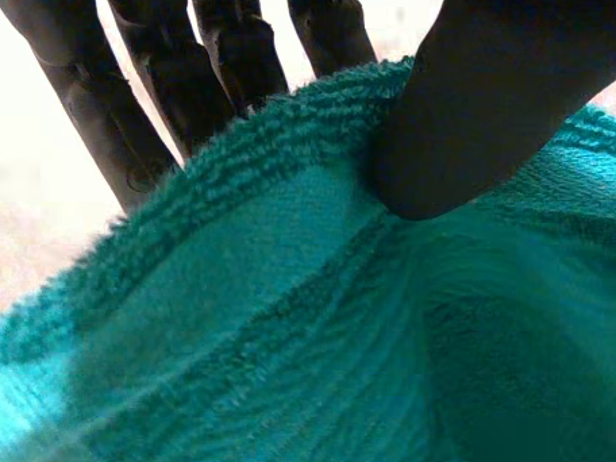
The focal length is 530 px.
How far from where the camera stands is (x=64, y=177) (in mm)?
602

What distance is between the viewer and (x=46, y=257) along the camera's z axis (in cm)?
57.5

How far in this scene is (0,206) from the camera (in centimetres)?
58.1

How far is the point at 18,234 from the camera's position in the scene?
57.7 centimetres

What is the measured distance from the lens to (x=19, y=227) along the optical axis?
578mm

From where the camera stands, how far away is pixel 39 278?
568mm

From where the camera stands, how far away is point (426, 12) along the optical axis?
75.9cm

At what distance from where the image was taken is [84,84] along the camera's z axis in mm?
124

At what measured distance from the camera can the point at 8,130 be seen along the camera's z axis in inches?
23.85
